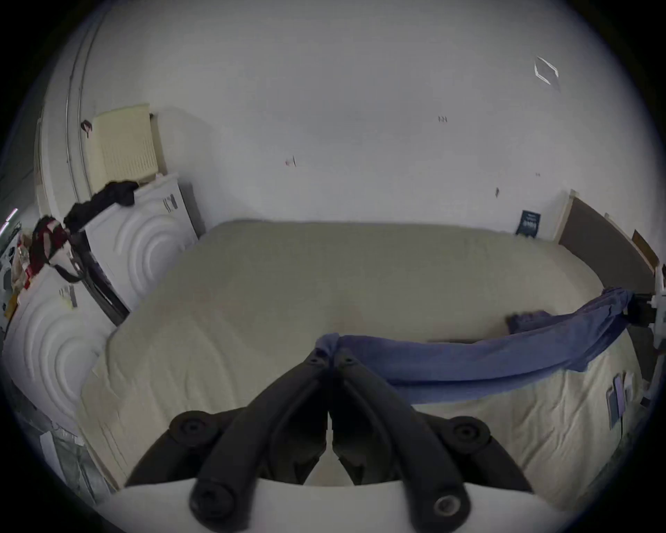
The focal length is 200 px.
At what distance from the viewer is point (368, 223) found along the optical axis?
817 millimetres

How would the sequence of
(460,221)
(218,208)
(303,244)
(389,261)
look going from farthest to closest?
(218,208) > (460,221) > (303,244) > (389,261)

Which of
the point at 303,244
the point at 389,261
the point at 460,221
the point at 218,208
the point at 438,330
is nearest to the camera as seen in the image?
the point at 438,330

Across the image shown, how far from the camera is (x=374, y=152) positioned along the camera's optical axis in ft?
2.292

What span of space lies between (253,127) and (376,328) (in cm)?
91.1

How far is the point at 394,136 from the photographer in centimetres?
64.4

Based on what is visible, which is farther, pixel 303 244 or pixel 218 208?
pixel 218 208

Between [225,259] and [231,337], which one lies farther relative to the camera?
[225,259]

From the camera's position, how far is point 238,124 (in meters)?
0.669

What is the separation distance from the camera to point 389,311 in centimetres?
42.5

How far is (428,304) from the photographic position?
0.433m

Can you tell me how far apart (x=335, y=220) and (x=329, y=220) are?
0.028 m

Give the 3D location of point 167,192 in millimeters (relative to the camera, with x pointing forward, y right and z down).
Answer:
(673, -794, -360)

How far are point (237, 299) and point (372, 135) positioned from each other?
751mm

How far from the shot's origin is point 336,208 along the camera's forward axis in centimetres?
87.0

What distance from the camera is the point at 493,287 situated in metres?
0.449

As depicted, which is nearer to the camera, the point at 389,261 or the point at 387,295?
the point at 387,295

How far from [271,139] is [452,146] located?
76.9 centimetres

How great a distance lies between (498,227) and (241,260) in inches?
46.97

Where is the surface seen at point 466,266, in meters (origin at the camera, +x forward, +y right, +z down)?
(0.538, 0.426, -0.003)

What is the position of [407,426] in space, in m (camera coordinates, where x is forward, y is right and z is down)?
(0.047, 0.024, 0.052)

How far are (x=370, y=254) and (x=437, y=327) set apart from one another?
312 millimetres

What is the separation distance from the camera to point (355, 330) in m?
0.390
